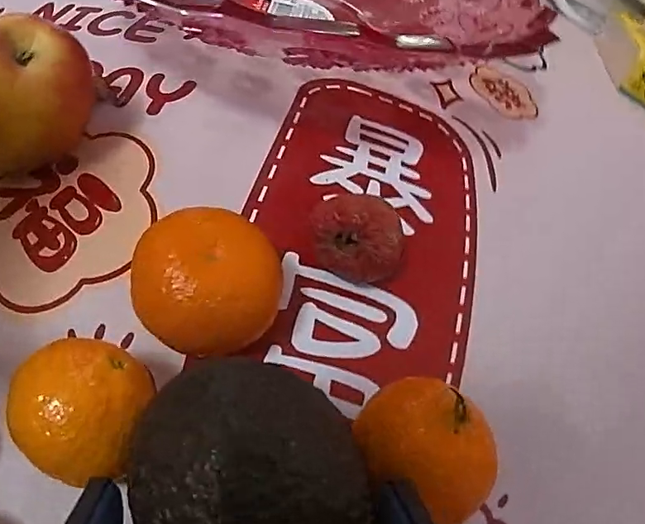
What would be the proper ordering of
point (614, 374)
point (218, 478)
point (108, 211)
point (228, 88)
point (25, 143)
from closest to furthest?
point (218, 478) < point (25, 143) < point (108, 211) < point (614, 374) < point (228, 88)

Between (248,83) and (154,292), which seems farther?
(248,83)

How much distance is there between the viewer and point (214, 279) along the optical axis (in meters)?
0.135

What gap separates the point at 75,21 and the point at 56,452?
0.253 meters

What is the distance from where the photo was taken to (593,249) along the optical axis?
0.240 metres

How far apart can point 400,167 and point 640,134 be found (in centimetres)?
26.1

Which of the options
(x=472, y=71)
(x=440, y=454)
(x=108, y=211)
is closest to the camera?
(x=440, y=454)

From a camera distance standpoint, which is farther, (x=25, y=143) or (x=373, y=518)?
(x=25, y=143)

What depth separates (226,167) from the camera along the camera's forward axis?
0.204 meters

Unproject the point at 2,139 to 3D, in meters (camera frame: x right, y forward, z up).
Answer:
(-0.110, 0.150, 0.049)

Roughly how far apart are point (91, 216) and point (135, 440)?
0.345 feet

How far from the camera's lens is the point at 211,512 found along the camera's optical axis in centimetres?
8.5

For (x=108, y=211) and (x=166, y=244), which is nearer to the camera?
(x=166, y=244)

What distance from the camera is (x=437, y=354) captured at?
17.8cm

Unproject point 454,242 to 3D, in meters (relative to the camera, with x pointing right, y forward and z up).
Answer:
(0.056, 0.212, 0.009)

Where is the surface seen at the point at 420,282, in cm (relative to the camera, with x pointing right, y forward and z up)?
(3.8, 19.5, -0.7)

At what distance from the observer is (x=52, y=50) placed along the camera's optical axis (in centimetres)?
15.6

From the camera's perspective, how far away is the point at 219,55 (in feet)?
0.818

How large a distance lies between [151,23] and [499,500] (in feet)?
0.950

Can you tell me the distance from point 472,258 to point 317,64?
0.108 meters

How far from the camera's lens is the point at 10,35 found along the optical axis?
14.8cm

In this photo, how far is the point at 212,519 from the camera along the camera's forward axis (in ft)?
0.279
